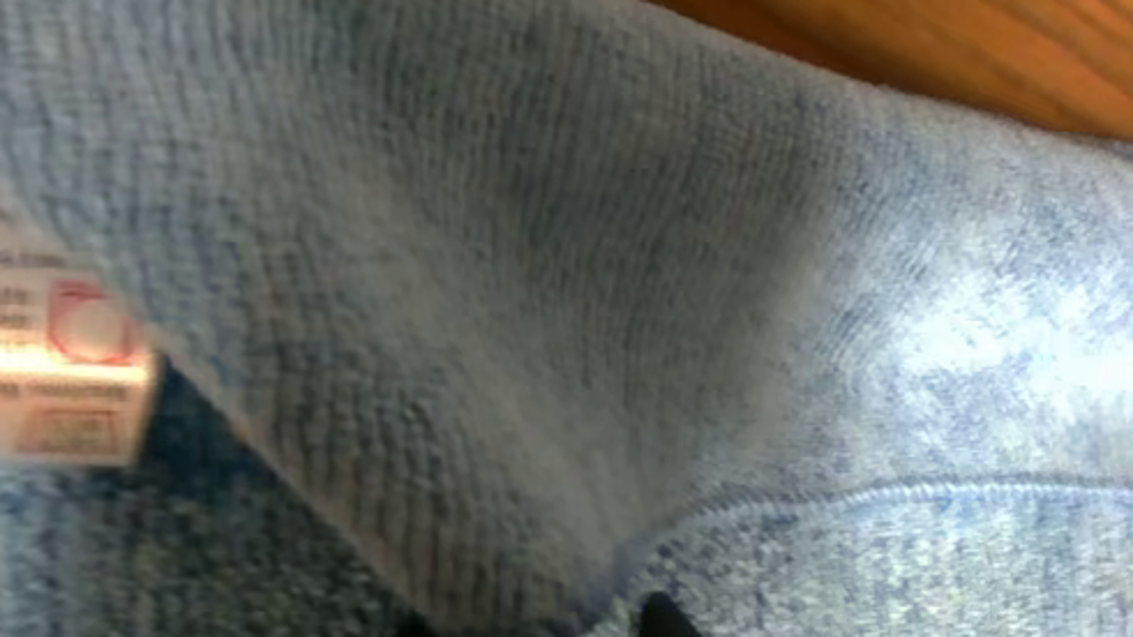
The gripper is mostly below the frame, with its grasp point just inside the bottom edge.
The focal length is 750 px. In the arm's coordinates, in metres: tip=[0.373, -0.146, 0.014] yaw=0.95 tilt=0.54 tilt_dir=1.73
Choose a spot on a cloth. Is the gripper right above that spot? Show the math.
Cloth: pixel (640, 312)
Where the gripper would land: (534, 628)
Gap right in the image: about 0.018 m
Gap up in the image: about 0.040 m
Image right, in the arm's axes = (cos(yaw), sin(yaw)) = (cos(0.95), sin(0.95)) = (0.582, 0.813)
Image up, in the arm's axes = (-sin(yaw), cos(yaw)) = (-0.813, 0.582)
Move = gap right * image right + gap up * image up = 0.018 * (0.582, 0.813) + 0.040 * (-0.813, 0.582) = (-0.022, 0.038) m
New position = tip + move = (0.373, -0.146) + (-0.022, 0.038) = (0.351, -0.108) m
Length of the move = sqrt((-0.022)^2 + 0.038^2) = 0.044 m
Lined up (within 0.02 m)? 0.044 >= 0.02, so no
